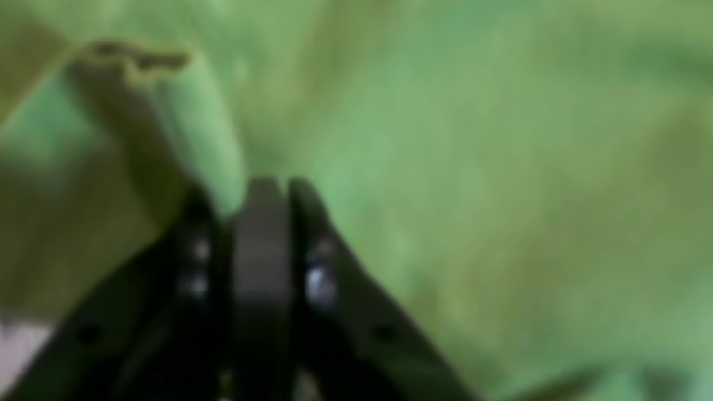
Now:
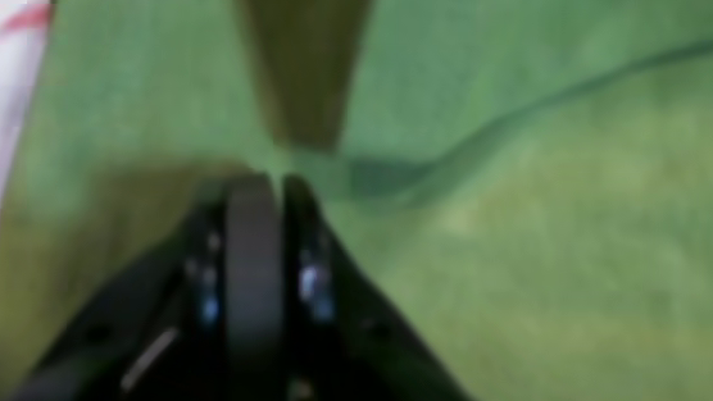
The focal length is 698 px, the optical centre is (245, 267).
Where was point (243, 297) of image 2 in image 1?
moved
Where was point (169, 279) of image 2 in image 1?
on the gripper
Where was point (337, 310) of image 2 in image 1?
on the gripper
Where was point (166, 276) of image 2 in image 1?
on the gripper
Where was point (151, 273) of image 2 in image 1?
on the gripper
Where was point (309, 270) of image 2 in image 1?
on the gripper
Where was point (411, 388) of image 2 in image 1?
on the gripper
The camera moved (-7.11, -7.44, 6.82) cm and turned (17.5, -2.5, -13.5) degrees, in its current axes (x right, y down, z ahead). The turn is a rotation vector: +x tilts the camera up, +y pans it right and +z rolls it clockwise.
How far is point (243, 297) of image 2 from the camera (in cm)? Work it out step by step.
Match in image 1: it moved, so can't triangulate
Depth by eye: about 9.8 cm
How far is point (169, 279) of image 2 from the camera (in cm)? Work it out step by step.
Match in image 1: it moves with the camera, so can't triangulate
Depth by eye: about 9.7 cm
